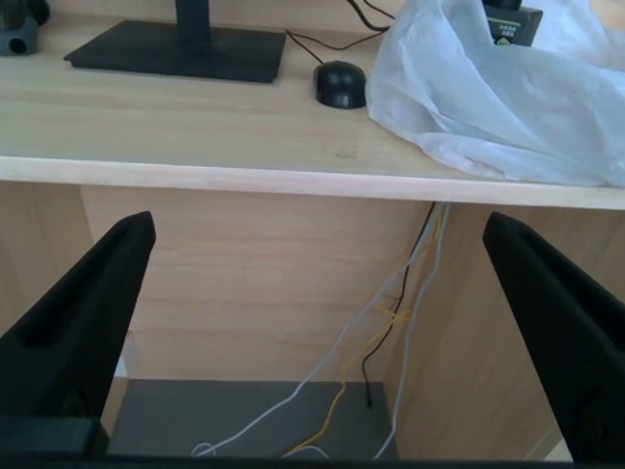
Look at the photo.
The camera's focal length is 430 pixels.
(1) Is the gap between the camera and the bag near (526, 90) smaller than 20 centimeters? (yes/no)
Solution: No.
(2) What is the depth value of pixel (402, 257)? Use cm.
Solution: 88.1
(3) Report the depth value at pixel (300, 205). Use cm.
Solution: 80.0
(4) I want to know how far the bag near (526, 90) is from pixel (270, 280). Use cm.
Solution: 68.3
(5) How far does pixel (444, 237) lie from the point of view of this shot? Use cm.
Solution: 81.0
(6) Estimate how far from the lens pixel (229, 81) is. Use cm.
Solution: 42.1
(7) does pixel (270, 280) sit closer to the lens than pixel (117, 257) does
(yes/no)
Solution: No.
(8) Determine the distance from pixel (117, 257) to pixel (24, 328). Use cm.
Solution: 2.8
